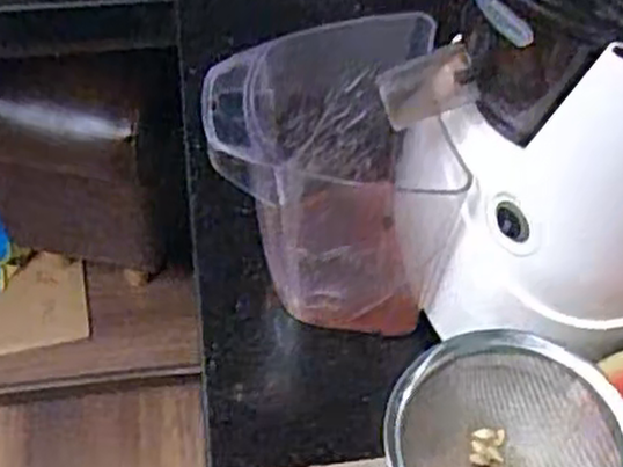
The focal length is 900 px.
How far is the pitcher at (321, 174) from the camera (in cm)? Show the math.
Opposite edges: (339, 22), (339, 330)
Physical size ≈ 19.2 cm
Size in the image = 330 - 22 = 308 px
Depth = focal length * physical size / size in the image = 900 * 19.2 / 308 = 56.1 cm
